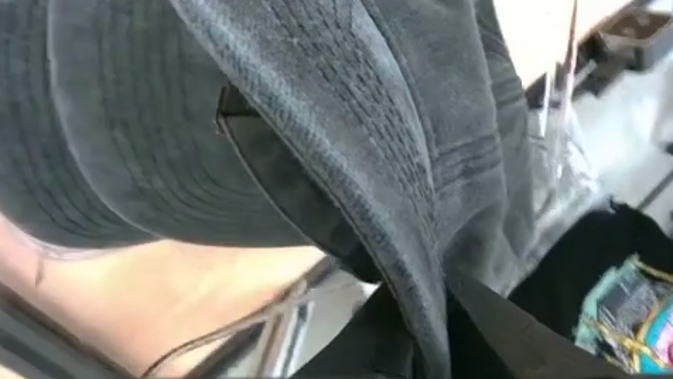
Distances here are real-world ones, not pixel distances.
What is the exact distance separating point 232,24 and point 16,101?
8.3 cm

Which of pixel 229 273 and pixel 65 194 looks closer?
pixel 65 194

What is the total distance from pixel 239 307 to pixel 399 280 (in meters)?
0.236

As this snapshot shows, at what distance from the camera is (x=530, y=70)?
12.69 inches

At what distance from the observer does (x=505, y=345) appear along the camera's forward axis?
0.063 m

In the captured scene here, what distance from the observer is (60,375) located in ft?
0.855

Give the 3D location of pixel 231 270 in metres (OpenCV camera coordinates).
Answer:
(-0.063, 0.049, 0.281)

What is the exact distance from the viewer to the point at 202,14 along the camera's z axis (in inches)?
2.59

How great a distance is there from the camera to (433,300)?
7.6 centimetres

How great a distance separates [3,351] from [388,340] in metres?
0.256

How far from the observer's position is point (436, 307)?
7.7cm

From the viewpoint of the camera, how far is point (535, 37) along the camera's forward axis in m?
0.313

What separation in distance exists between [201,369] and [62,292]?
0.097m

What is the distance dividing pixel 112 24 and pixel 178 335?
0.710 feet

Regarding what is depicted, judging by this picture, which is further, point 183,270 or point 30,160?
point 183,270

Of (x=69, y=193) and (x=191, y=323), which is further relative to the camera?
(x=191, y=323)

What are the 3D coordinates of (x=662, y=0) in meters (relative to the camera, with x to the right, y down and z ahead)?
(0.271, -0.157, 0.357)

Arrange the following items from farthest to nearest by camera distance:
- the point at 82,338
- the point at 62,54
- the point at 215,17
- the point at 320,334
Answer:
the point at 320,334 > the point at 82,338 > the point at 62,54 > the point at 215,17

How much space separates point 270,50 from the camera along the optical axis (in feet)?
0.227

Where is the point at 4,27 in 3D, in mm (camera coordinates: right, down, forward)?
(-79, -39, 117)

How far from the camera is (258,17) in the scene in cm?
7.1

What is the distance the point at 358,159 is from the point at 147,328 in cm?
24.6

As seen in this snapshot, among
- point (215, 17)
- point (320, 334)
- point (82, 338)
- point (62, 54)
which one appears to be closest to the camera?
point (215, 17)
